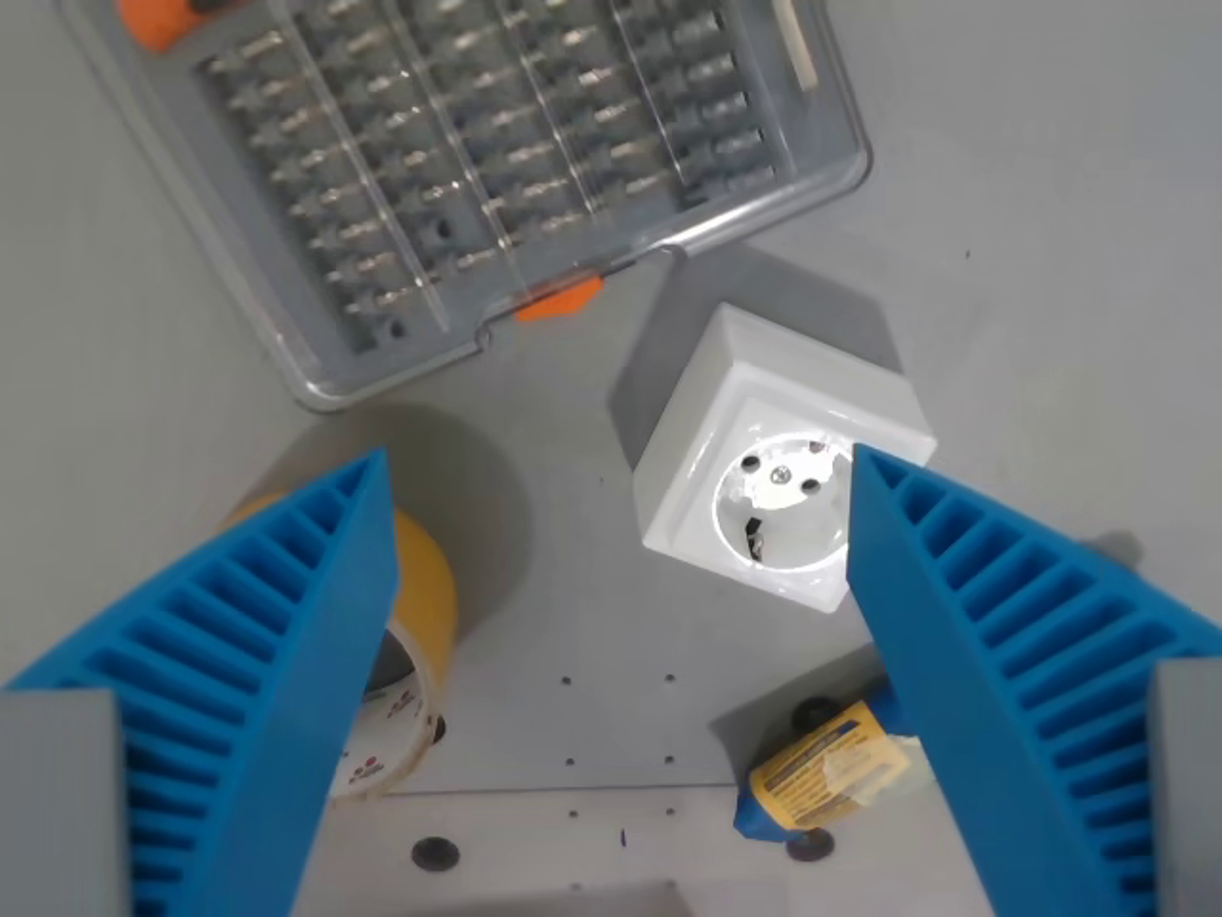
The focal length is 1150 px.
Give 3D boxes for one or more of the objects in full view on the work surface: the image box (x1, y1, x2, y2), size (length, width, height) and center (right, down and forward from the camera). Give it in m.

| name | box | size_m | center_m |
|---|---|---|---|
| white power socket | [634, 304, 936, 611] | [0.062, 0.061, 0.051] | [0.047, -0.003, 0.332] |

